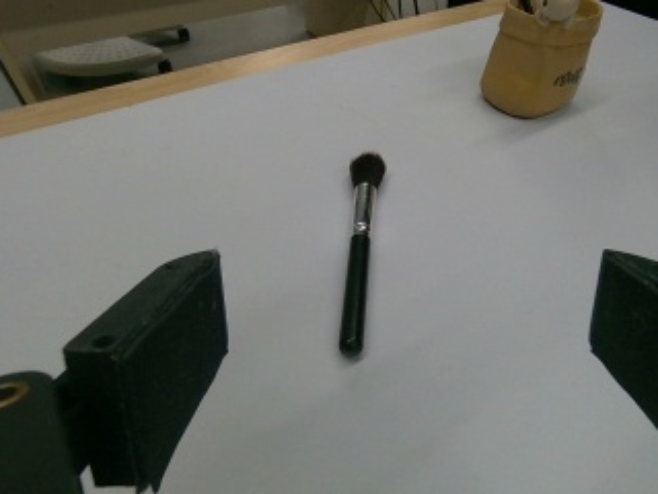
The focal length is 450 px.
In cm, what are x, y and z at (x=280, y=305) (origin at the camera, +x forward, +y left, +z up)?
(23.4, 2.5, -3.0)

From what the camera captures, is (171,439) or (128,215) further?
(128,215)

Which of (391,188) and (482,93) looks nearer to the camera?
(391,188)

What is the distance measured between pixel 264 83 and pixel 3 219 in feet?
0.762

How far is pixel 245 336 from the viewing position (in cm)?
22.2

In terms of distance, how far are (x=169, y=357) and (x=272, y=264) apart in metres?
0.179

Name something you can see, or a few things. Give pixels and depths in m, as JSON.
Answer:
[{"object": "tan pouch-shaped holder", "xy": [541, 54], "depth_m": 0.322}, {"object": "black makeup brush", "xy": [358, 256], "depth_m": 0.242}]

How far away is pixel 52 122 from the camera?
413 mm

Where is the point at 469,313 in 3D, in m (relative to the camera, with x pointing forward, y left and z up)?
(0.225, -0.073, -0.034)

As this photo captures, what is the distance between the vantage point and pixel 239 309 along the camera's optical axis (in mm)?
234

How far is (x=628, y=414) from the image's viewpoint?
18.3 centimetres

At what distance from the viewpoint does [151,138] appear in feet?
1.157

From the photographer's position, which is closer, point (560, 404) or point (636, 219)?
point (560, 404)

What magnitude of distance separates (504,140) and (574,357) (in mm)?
191

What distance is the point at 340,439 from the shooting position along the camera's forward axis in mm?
184

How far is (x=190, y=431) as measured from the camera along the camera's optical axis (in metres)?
0.190

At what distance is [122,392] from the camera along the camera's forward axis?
0.213ft

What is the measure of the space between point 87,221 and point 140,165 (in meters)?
0.060
